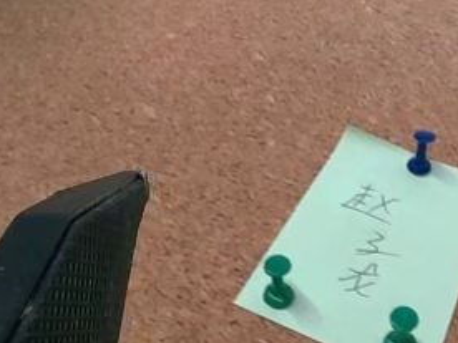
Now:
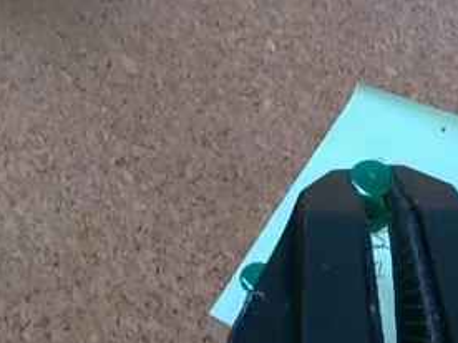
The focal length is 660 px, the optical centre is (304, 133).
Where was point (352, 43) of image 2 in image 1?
[339, 98]
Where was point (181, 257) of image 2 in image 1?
[206, 260]
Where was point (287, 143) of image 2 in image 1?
[290, 173]
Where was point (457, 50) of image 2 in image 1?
[426, 105]
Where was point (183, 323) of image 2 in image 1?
[211, 311]
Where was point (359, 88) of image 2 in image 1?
[347, 132]
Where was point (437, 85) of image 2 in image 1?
[411, 130]
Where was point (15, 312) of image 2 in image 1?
hidden
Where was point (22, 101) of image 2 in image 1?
[57, 139]
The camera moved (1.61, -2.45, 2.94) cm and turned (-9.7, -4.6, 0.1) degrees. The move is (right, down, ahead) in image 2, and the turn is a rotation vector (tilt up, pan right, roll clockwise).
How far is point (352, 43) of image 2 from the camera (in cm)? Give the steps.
Match in image 1: (339, 98)
Lens distortion: small
Without the rotation = (339, 98) rotated by (9.7, 4.6, -0.1) degrees = (394, -17)
Parallax in y = -17 - 43 = -60 px
Pixels from centre = -17 - 133 = -150 px
Depth = (focal length * move down - pixels from centre * move ahead) / parallax = (660 * (-2.45) - (-150) * 2.94) / (-60) = (-1617 - (-441)) / (-60) = -1176 / (-60) = 19.6 cm
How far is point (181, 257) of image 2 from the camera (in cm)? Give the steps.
Match in image 1: (206, 260)
Lens distortion: small
Without the rotation = (206, 260) rotated by (9.7, 4.6, -0.1) degrees = (261, 146)
Parallax in y = 146 - 257 = -111 px
Pixels from centre = 146 - 133 = 13 px
Depth = (focal length * move down - pixels from centre * move ahead) / parallax = (660 * (-2.45) - 13 * 2.94) / (-111) = (-1617 - 38.22) / (-111) = -1655.22 / (-111) = 14.9 cm
